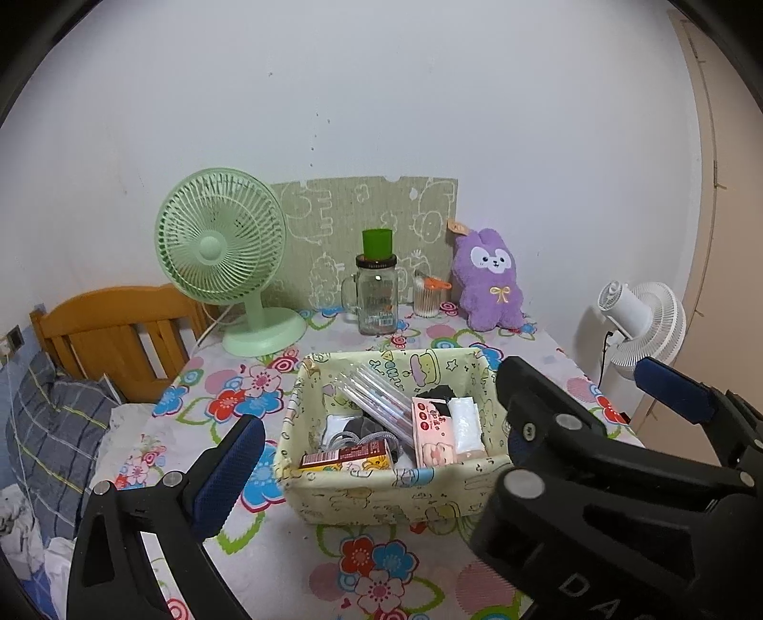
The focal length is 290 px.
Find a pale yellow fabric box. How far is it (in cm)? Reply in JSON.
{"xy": [375, 496], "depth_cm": 19.5}
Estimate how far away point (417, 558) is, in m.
0.200
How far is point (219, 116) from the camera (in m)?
0.411
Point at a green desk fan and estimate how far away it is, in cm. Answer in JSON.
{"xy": [221, 227], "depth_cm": 33.3}
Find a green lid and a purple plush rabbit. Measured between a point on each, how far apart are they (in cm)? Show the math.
Green lid: pixel (377, 240), depth ≈ 46.8 cm
Purple plush rabbit: pixel (483, 263), depth ≈ 53.9 cm
Difference in the image plane ≈ 20.5 cm
Depth difference = 53.9 - 46.8 = 7.1 cm
Distance = √(difference in the image plane² + depth difference²) = √(20.5² + 7.1²) = 21.7 cm
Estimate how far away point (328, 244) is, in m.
0.590
